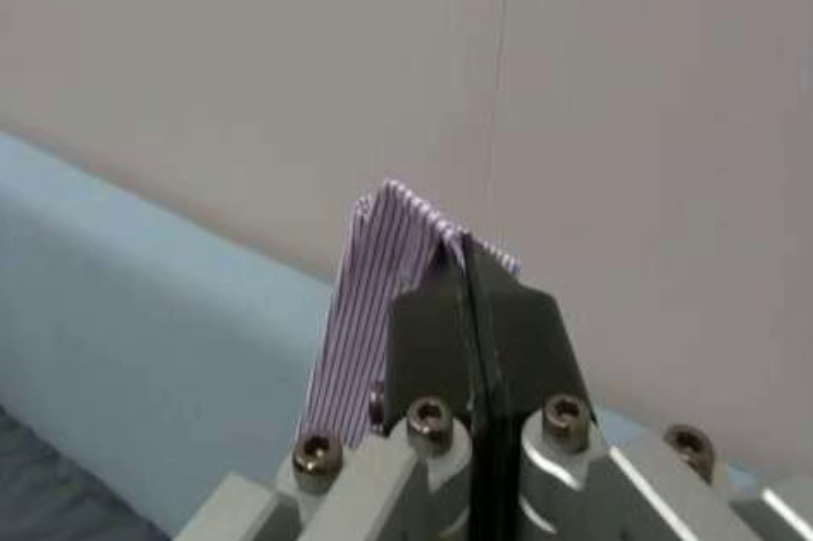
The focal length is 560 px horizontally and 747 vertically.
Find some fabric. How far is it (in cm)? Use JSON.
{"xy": [148, 343], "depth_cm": 79.8}
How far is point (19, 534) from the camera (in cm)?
82.3
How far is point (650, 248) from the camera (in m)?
0.563
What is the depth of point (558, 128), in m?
0.571
